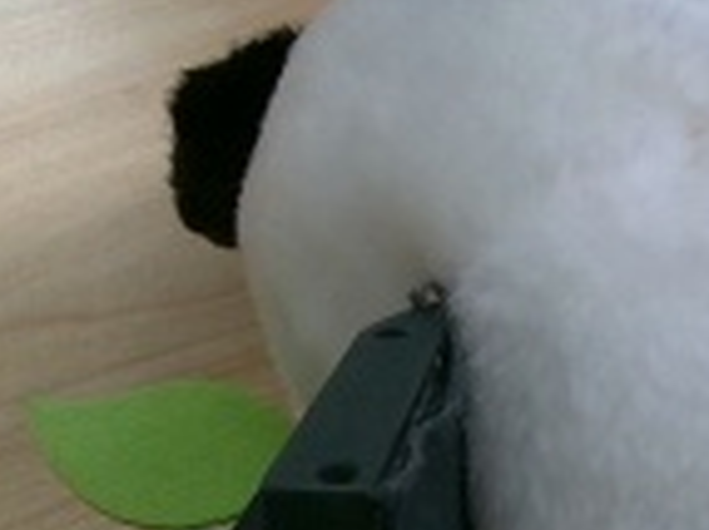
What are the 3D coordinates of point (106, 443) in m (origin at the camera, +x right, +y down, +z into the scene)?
(-0.039, 0.030, 0.189)

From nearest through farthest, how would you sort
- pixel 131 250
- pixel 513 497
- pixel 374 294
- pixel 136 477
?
1. pixel 513 497
2. pixel 374 294
3. pixel 136 477
4. pixel 131 250

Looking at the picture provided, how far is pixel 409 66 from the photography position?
9.9 cm

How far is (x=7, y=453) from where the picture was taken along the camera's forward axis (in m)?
0.188

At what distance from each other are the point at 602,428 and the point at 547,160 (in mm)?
22

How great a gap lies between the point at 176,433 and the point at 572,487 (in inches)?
4.71

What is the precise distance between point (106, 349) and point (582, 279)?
0.135 metres

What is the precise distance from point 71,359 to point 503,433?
5.14 inches

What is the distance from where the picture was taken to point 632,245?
0.266ft

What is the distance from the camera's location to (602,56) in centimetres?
9.0

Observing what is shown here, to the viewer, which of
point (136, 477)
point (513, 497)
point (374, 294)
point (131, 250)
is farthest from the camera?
point (131, 250)

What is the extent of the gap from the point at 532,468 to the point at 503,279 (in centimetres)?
1.5

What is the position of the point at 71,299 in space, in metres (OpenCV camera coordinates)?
(-0.048, 0.007, 0.209)

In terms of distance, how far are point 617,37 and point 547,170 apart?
14 mm

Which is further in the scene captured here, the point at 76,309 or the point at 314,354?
the point at 76,309

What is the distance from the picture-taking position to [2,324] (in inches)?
8.07

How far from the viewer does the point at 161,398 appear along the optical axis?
19.6cm

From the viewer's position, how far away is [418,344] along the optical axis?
0.283 feet

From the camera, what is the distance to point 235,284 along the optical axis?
0.213 meters

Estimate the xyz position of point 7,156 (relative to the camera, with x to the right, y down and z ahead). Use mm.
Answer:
(-64, -20, 231)

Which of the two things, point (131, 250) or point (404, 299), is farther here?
point (131, 250)

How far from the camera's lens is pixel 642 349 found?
0.257 feet
